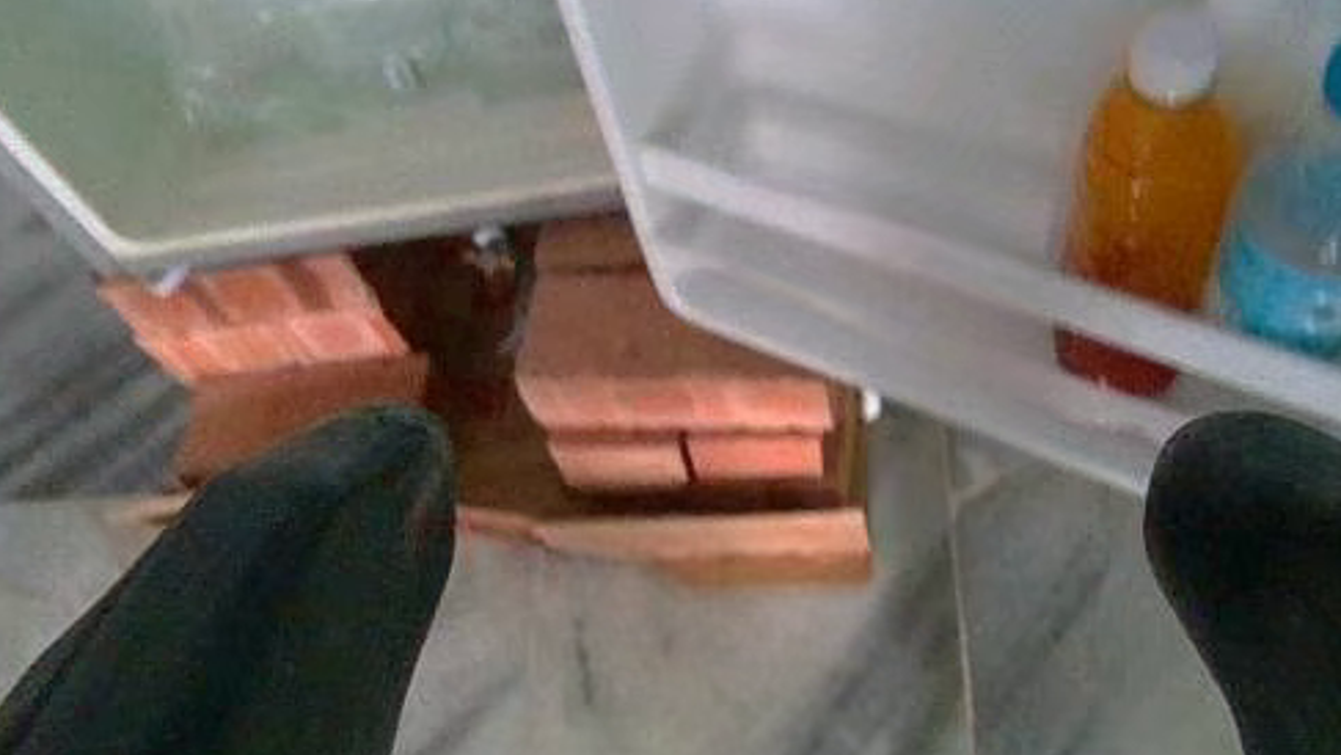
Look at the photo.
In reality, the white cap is 1.1in wide.
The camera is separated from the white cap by 15.3in.
